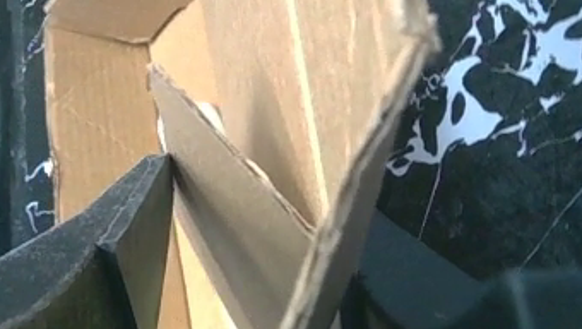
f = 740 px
i need the depth for the spot at pixel (488, 191)
I need it in centimeters. No need to be exact.
The depth is 22cm.

What is the direct line distance between the spot at pixel (488, 191) and the spot at pixel (144, 292) in centimeters? No need to be exact.
Best guess: 13cm.

What is the depth separation between the spot at pixel (141, 215) and the spot at pixel (47, 220), the farther of the two in centimeters? No need to be exact.
26cm, approximately.

Need depth of the spot at pixel (435, 208) from the camera. I need it in centimeters. No need to be exact.
Approximately 23cm.

Find the distance between the spot at pixel (526, 28) and the camera. I need it in centimeters. No need to be exact.
Roughly 22cm from the viewpoint.

